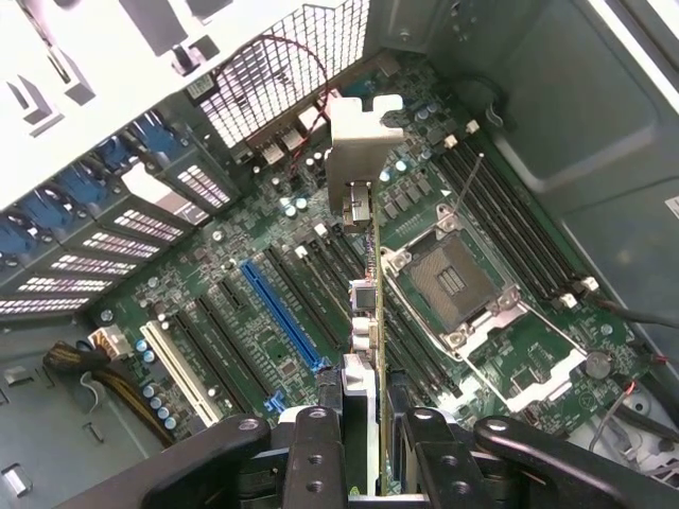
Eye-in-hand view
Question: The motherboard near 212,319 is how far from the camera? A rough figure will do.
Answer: About 12 inches.

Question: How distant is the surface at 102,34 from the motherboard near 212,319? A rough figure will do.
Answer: About 10 inches.

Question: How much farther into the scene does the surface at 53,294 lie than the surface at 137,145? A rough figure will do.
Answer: About 2 inches.

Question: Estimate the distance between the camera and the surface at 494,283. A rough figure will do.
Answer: About 12 inches.

